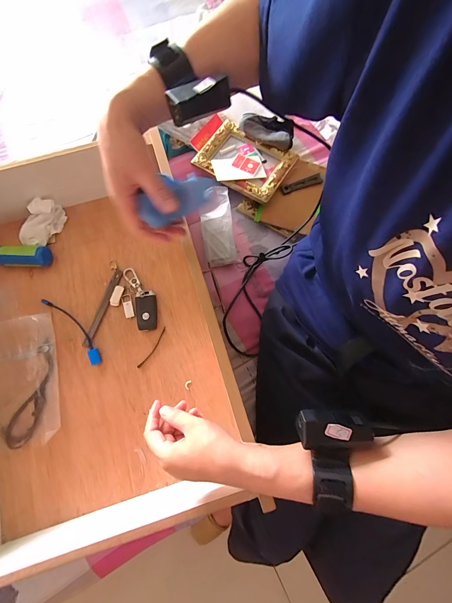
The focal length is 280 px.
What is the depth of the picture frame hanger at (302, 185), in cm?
61.2
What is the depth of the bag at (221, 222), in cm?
57.0
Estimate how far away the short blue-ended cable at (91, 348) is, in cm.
49.9
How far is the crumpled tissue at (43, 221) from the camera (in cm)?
53.5
